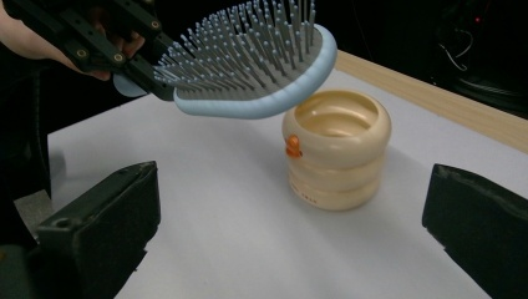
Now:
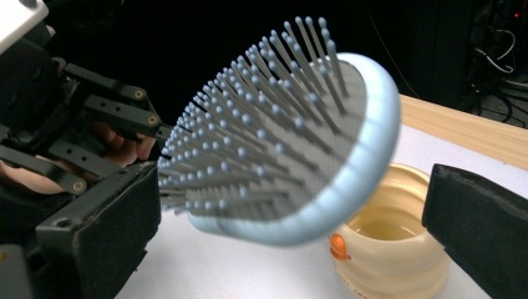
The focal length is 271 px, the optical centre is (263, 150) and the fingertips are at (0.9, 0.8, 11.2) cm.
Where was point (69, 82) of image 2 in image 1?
out of view
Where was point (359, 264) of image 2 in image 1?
[307, 160]
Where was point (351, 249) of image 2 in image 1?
[303, 145]
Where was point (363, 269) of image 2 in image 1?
[310, 166]
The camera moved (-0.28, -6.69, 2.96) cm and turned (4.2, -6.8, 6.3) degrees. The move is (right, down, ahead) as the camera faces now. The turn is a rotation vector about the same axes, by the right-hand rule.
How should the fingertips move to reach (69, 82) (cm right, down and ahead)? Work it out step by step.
Same point in image 1: out of view, so can't triangulate
Depth ~ 17.3 cm
Right of the camera = (x - centre x) * depth / focal length = (69 - 263) * 17.3 / 271 = -12.4 cm
Down from the camera = (y - centre y) * depth / focal length = (82 - 150) * 17.3 / 271 = -4.3 cm
From the fingertips = (right, down, depth) - fingertips = (-12.4, -4.3, 17.3) - (0.9, 0.8, 11.2) = (-13.3, -5.1, 6.1) cm
Between the fingers? no
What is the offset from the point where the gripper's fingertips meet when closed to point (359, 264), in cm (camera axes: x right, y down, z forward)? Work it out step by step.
Same point in image 1: (307, 160)
Lens distortion: small
With the camera's turn undone = (307, 160) rotated by (-4.2, 6.8, -6.3) degrees = (343, 174)
Disparity in y = 174 - 264 = -90 px
Pixels from centre = 174 - 150 = 24 px
Depth = (focal length * move down - pixels from centre * move ahead) / disparity = (271 * (-6.69) - 24 * 2.96) / (-90) = (-1812.99 - 71.04) / (-90) = -1884.03 / (-90) = 20.9 cm
Right of the camera = (x - centre x) * depth / focal length = (359 - 263) * 20.9 / 271 = 7.4 cm
Down from the camera = (y - centre y) * depth / focal length = (264 - 150) * 20.9 / 271 = 8.8 cm
From the fingertips = (right, down, depth) - fingertips = (7.4, 8.8, 20.9) - (0.9, 0.8, 11.2) = (6.5, 8.0, 9.7) cm
Between the fingers? no
